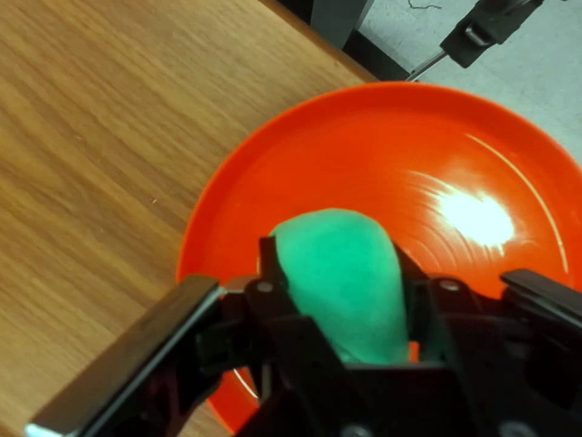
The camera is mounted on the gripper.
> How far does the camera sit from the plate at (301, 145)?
Roughly 0.215 m from the viewpoint.
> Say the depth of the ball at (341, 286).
That's 0.137 m.
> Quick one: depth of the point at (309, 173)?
Maybe 0.220 m.
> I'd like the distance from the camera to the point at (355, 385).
The camera is 0.080 m from the point at (355, 385).
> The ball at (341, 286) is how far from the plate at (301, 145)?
~0.097 m
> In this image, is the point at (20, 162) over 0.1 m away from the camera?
yes
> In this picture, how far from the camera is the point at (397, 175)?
It's 0.221 m away.
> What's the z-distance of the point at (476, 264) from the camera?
It's 0.225 m away.
